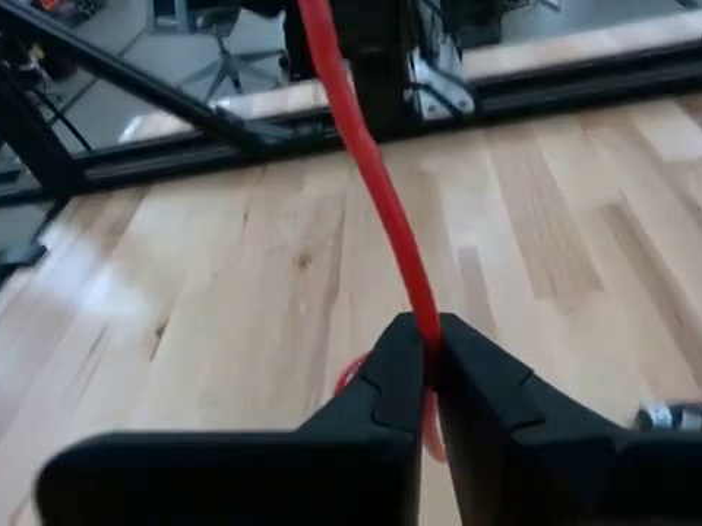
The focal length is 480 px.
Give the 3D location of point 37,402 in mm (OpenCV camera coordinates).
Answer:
(-213, 95, 334)

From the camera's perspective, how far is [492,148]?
16.83 inches

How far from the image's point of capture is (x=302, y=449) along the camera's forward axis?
0.035 meters

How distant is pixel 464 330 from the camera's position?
0.302ft

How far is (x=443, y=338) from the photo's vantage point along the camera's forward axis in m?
0.091

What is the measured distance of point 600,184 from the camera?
36.0cm

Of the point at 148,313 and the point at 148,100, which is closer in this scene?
the point at 148,313

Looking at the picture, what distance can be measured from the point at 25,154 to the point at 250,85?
2317 millimetres

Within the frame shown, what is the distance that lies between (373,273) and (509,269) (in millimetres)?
97

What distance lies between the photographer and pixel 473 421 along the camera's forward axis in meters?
0.073

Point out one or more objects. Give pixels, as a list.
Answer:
- red cord (380,205)

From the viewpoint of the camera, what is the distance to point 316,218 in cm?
41.1

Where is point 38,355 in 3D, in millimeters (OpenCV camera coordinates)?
(-233, 70, 367)

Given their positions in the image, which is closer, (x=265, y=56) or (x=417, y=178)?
(x=417, y=178)

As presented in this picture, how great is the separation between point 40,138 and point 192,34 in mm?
2035

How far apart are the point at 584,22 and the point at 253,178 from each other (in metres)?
2.653

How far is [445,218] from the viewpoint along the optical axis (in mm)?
373
